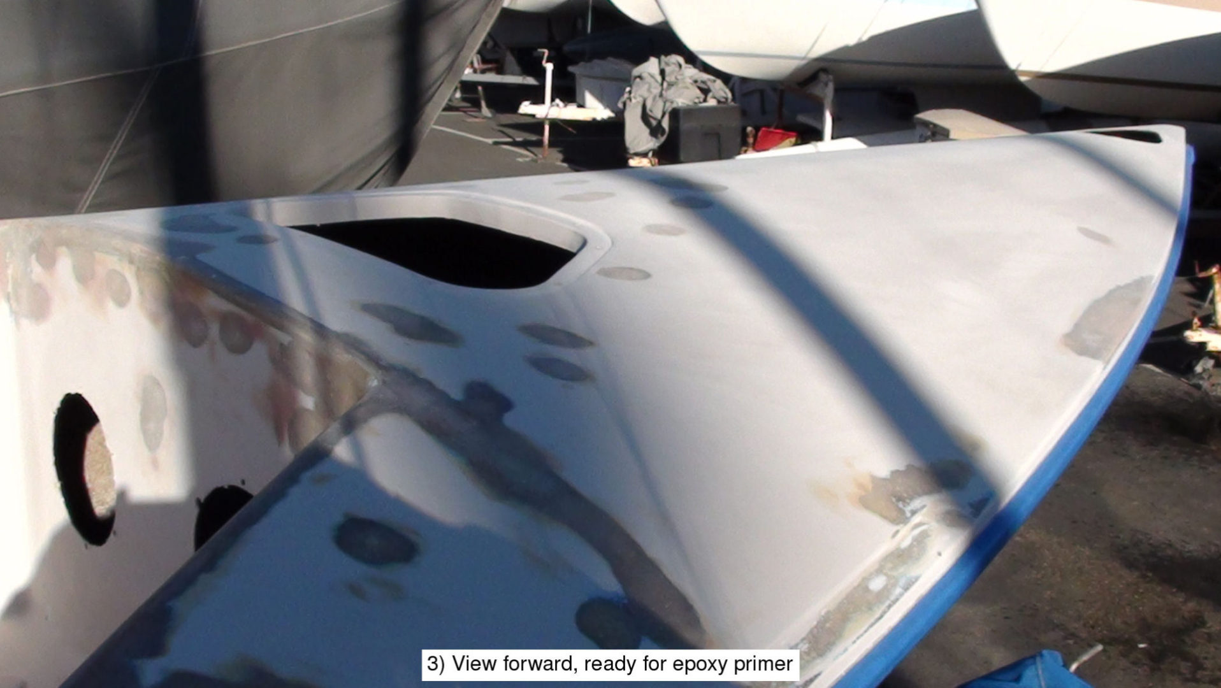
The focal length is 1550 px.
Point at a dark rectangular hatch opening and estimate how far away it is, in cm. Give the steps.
Position in the image: (452, 249)
Edge pixels: (293, 227), (562, 266)
Span in pixels = √((562 - 293)² + (266 - 227)²) = 272 px
Actual span ≈ 48.0 cm
Distance = focal length × actual span / span in pixels = 1550 × 48.0 / 272 = 273.5 cm
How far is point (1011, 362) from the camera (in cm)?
243.2
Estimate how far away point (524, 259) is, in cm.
275.0
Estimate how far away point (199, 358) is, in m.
2.324
